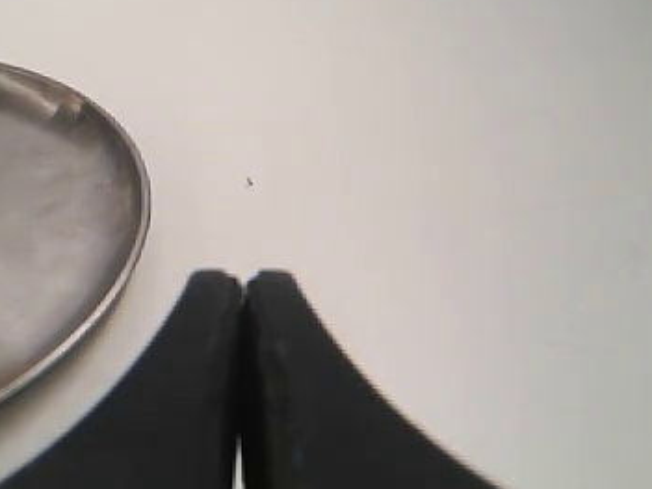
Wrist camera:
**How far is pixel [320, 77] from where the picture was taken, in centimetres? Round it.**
Around 51 cm.

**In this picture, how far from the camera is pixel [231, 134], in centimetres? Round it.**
Depth: 46 cm.

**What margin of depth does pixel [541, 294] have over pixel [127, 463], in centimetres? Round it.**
Close to 32 cm.

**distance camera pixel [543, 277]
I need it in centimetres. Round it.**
The camera is 40 cm from pixel [543, 277].

